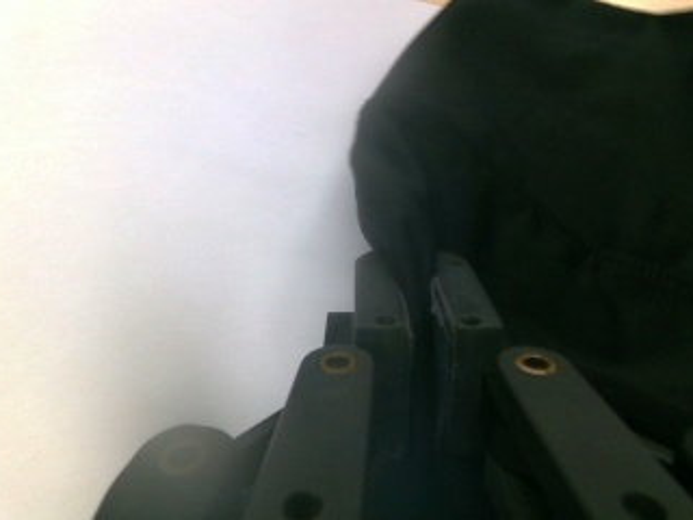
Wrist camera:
<question>Looking at this photo, what's the depth of pixel <449, 27> (inches)?</question>
<answer>Approximately 6.2 in.</answer>
<question>i need the depth for the black cloth located at <416, 232>
In inches, please.</question>
<answer>Approximately 4.1 in.</answer>
<question>What is the distance between the camera and pixel <484, 215> (inches)?</question>
<answer>Approximately 5.4 in.</answer>
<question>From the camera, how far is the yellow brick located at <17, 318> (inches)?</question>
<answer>Not visible.</answer>
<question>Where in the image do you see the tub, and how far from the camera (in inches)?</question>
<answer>Not in this picture.</answer>
